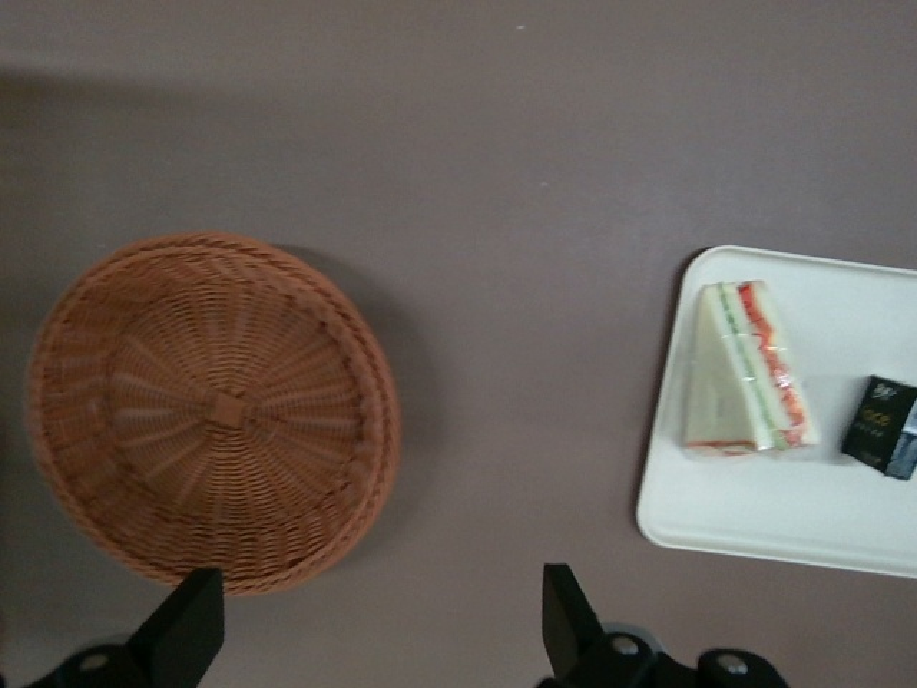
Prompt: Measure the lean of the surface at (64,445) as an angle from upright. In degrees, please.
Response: ~29 degrees.

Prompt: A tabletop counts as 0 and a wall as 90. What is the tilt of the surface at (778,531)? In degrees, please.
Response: ~1 degree.

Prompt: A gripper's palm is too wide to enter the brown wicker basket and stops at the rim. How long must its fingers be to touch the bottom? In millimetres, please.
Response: ~43 mm.

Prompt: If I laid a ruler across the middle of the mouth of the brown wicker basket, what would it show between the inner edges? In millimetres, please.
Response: ~273 mm.

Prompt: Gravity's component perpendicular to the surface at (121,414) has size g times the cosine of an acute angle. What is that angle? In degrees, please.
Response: ~2 degrees.

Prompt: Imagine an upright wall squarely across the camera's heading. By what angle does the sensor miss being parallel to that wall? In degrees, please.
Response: ~81 degrees.

